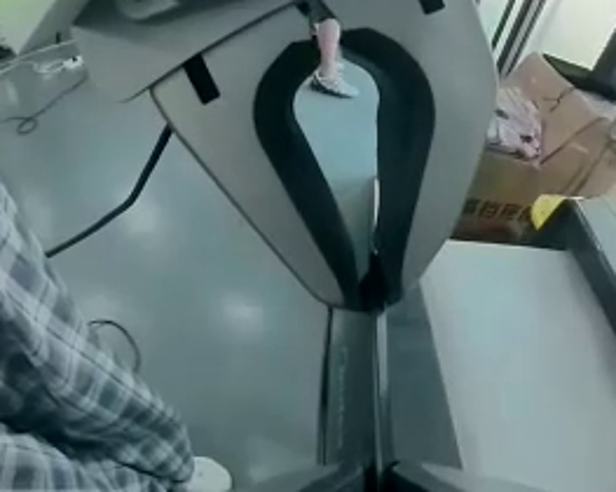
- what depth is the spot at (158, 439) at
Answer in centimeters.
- I'd estimate 61.4 cm.
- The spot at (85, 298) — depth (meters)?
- Its depth is about 1.135 m.
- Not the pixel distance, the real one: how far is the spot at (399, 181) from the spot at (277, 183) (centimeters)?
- About 4.0 cm.
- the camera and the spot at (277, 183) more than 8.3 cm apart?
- yes
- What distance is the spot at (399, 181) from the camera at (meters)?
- I'd say 0.115 m.
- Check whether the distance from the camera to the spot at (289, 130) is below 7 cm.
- no
